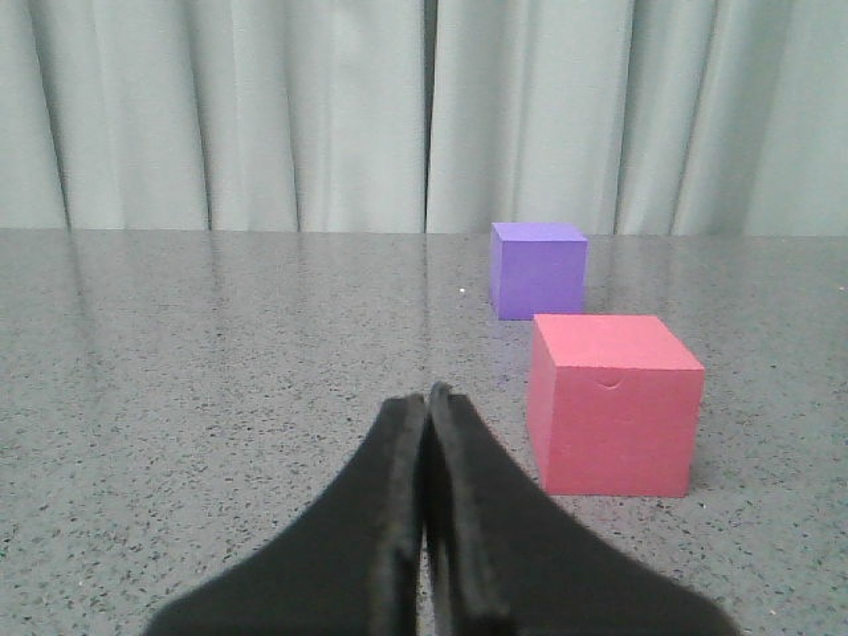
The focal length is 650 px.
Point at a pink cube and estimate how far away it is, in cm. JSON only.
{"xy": [616, 384], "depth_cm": 26.0}
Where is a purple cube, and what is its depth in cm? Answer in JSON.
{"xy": [537, 272], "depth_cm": 46.0}
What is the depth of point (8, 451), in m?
0.304
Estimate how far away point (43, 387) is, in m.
0.365
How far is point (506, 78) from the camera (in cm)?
68.5
